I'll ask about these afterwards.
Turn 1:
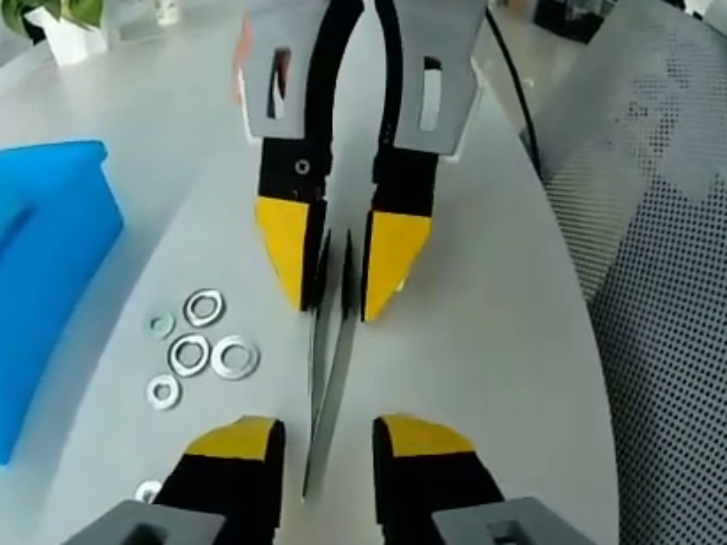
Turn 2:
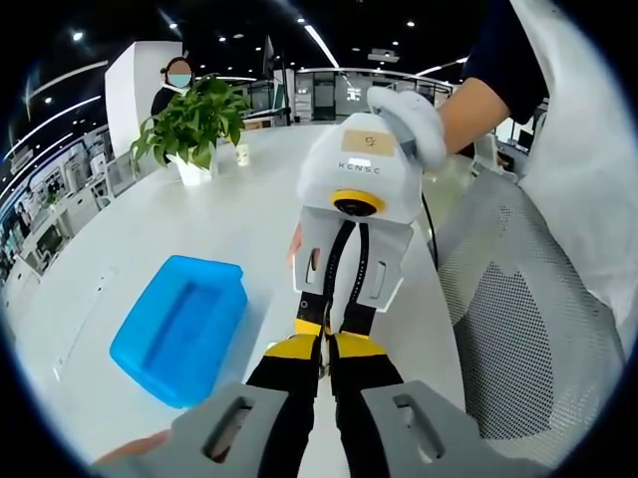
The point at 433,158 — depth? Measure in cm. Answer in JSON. {"answer_cm": 9.3}
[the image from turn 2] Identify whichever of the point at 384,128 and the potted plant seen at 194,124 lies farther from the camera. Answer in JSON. {"answer": "potted plant seen at 194,124"}
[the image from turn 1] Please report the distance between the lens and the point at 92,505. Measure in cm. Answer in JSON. {"answer_cm": 9.2}
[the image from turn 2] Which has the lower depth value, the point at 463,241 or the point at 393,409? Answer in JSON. {"answer": "point at 393,409"}
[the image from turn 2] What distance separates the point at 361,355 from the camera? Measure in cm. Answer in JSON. {"answer_cm": 8.2}
